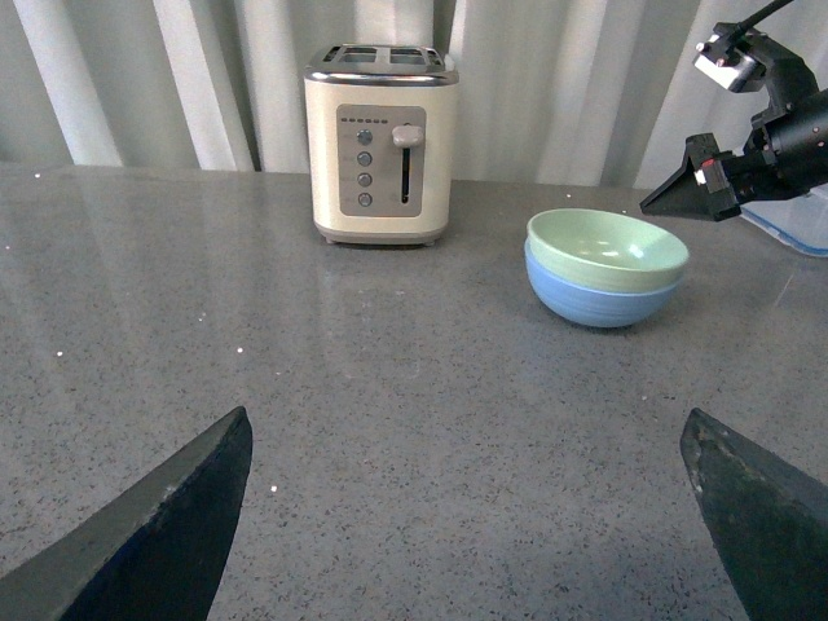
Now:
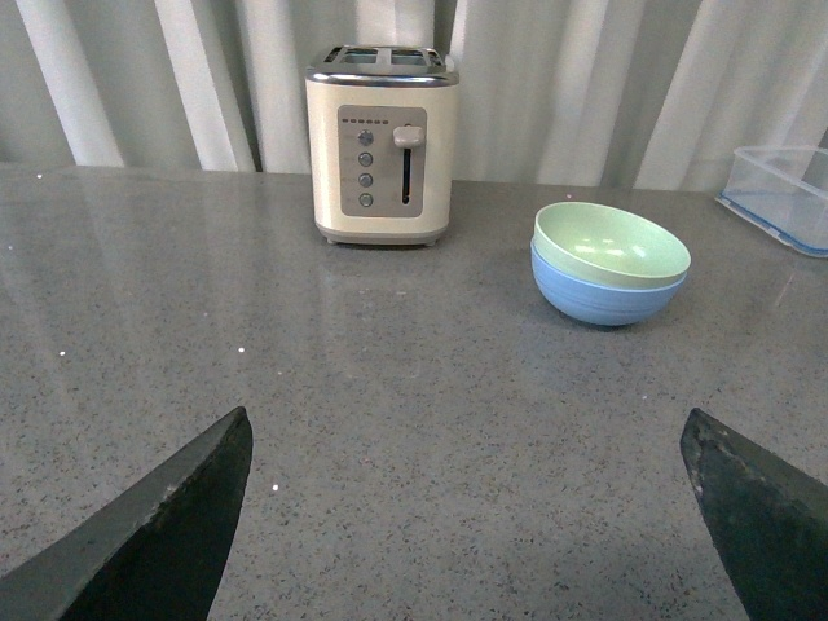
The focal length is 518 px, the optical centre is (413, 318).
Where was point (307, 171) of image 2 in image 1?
[306, 170]
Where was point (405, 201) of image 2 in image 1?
[404, 200]
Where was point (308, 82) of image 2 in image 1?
[307, 81]
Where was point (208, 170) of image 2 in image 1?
[207, 169]
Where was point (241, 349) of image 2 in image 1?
[239, 350]
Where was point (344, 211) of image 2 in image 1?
[343, 211]
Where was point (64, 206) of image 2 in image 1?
[62, 205]
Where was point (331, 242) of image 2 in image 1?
[330, 242]
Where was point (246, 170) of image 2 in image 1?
[245, 169]
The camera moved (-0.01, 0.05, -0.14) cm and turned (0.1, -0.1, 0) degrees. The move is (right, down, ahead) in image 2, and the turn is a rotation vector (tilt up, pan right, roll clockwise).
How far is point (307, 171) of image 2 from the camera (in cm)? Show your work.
Match in image 1: (306, 170)
Lens distortion: small
With the camera's turn undone = (306, 170) rotated by (-0.1, 0.1, 0) degrees = (307, 171)
Parallax in x = 307 − 307 = 0 px, too small to triangulate
Depth by eye ≈ 78.2 cm
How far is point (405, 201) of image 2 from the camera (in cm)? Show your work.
Match in image 1: (404, 200)
Lens distortion: small
With the camera's turn undone = (404, 200) rotated by (-0.1, 0.1, 0) degrees = (405, 201)
Parallax in x = 405 − 405 = 0 px, too small to triangulate
Depth by eye ≈ 53.3 cm
